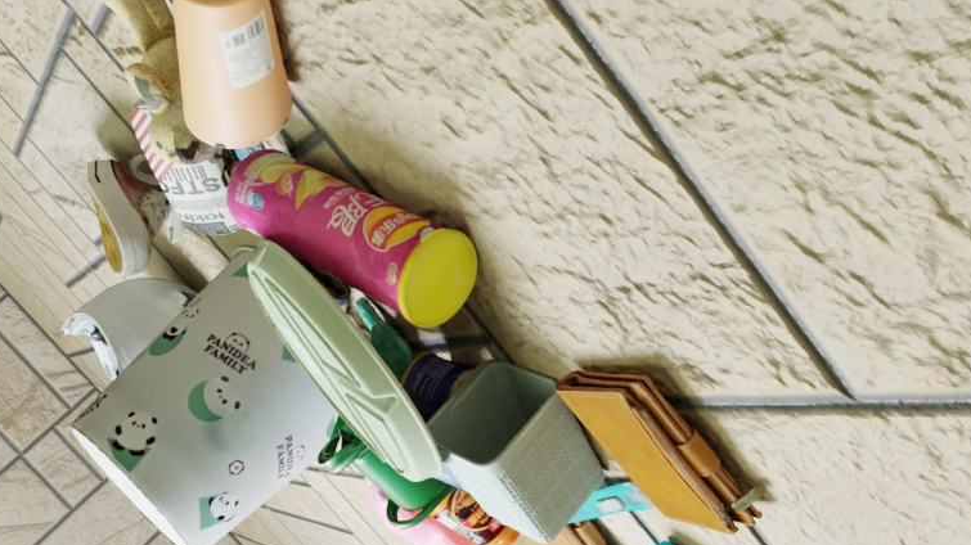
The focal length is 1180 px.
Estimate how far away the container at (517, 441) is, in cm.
92.2
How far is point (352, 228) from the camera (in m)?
0.839
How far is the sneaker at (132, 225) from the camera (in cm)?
123.1
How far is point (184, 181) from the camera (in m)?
0.989
